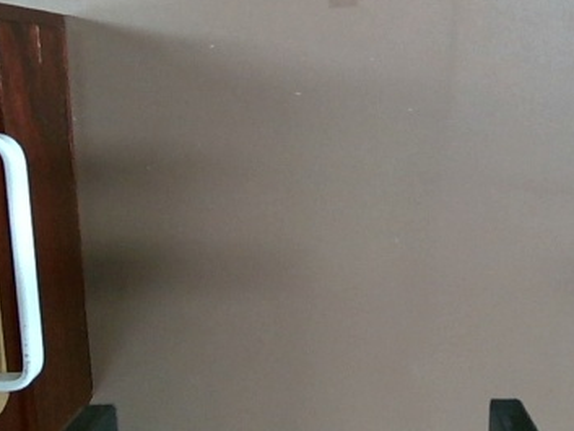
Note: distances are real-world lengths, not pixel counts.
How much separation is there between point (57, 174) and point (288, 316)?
23.0cm

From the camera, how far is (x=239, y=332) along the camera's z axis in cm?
58.7

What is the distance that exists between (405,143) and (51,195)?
29.1 centimetres

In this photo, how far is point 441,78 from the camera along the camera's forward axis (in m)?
0.51

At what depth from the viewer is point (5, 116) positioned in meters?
0.45

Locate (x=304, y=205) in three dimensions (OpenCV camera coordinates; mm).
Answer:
(16, -9, 551)

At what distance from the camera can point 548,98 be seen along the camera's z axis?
1.671 feet

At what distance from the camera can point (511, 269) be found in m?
0.55

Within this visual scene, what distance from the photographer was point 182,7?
51.7cm

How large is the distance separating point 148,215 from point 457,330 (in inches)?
11.63

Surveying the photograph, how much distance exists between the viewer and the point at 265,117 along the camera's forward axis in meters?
0.54

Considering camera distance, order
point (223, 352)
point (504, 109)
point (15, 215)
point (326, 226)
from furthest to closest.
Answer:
point (223, 352) → point (326, 226) → point (504, 109) → point (15, 215)

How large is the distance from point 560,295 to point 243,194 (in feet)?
0.98

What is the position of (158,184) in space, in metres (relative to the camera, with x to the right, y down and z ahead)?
(-0.110, -0.027, 0.557)

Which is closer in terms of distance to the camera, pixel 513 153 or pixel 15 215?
pixel 15 215

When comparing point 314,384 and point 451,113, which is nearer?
point 451,113

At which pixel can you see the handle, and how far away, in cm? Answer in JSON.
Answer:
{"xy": [25, 259], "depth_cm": 42.8}

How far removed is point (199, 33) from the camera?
1.710 ft
